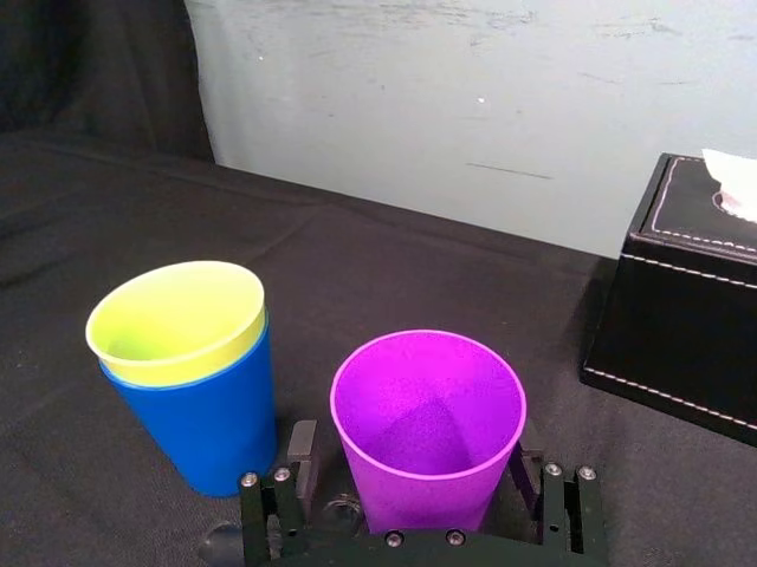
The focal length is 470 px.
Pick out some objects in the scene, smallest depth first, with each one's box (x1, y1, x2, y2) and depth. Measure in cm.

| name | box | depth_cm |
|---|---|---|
| blue plastic cup | [101, 320, 277, 497] | 17.6 |
| yellow plastic cup | [85, 261, 266, 387] | 20.5 |
| black leather tissue box | [581, 155, 757, 445] | 21.8 |

